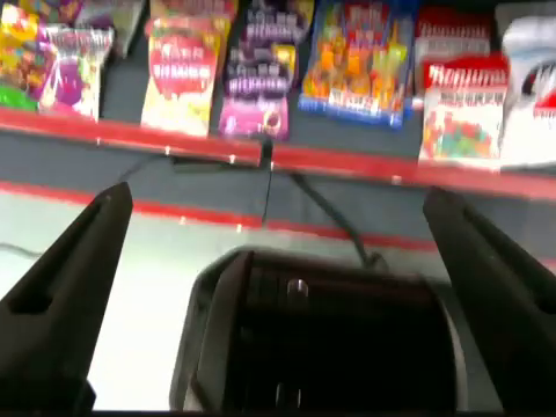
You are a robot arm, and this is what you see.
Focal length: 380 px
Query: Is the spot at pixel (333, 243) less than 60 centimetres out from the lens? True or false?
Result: False
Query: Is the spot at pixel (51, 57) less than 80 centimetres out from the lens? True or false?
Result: True
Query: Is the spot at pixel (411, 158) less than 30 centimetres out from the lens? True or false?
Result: False
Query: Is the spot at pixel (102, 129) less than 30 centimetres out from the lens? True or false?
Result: False
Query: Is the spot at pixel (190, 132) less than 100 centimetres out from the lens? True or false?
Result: True
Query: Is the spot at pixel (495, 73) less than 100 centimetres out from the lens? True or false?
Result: True
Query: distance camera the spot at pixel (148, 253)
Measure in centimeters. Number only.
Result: 102.4
